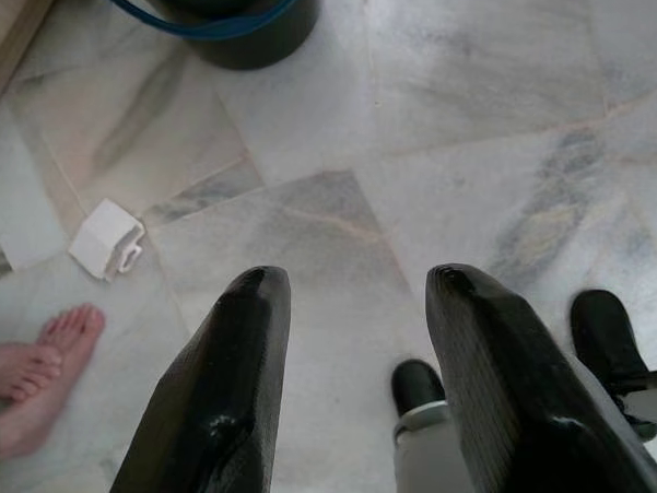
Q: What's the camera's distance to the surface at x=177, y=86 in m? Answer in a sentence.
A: The surface at x=177, y=86 sits 0.699 metres from the camera.
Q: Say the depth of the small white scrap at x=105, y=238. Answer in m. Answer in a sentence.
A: From where the picture was taken, the small white scrap at x=105, y=238 is about 0.674 metres away.
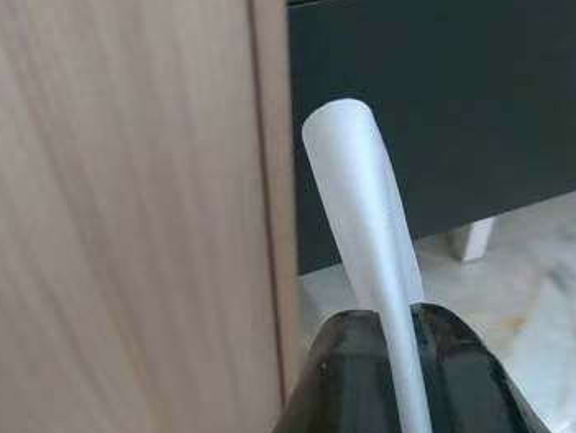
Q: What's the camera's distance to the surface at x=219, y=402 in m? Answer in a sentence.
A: The surface at x=219, y=402 sits 0.544 metres from the camera.
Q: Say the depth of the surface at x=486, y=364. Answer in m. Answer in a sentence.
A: From where the picture was taken, the surface at x=486, y=364 is about 0.070 metres away.
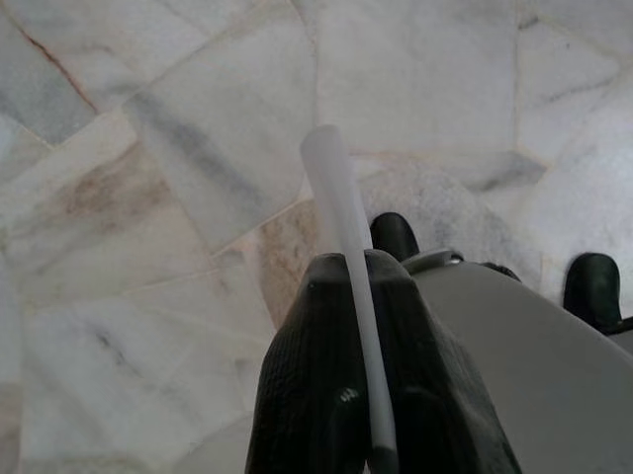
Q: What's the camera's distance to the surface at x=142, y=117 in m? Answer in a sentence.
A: The surface at x=142, y=117 sits 0.684 metres from the camera.
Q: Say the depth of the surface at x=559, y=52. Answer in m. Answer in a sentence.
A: From where the picture was taken, the surface at x=559, y=52 is about 0.613 metres away.
